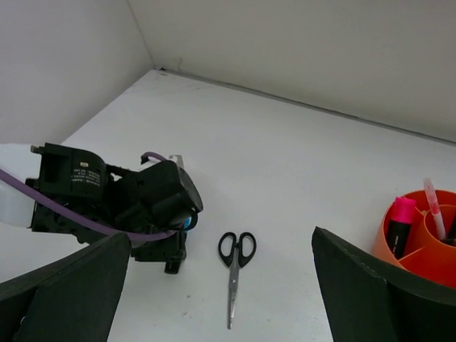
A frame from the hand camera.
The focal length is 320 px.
- Suppose the picture were reflected as in a mirror. Where would the gripper sit relative to the pink-capped highlighter at pixel x=403, y=211, right or left?
- right
- Which way must the camera pan, right or left, for the pink-capped highlighter at pixel x=403, y=211 to leave the frame without ever passing the middle?
- left
- Sweeping sideways from the photo's centre, which direction gets you to the edge without ever passing the round orange organiser at pixel x=444, y=264, right or left?
- left
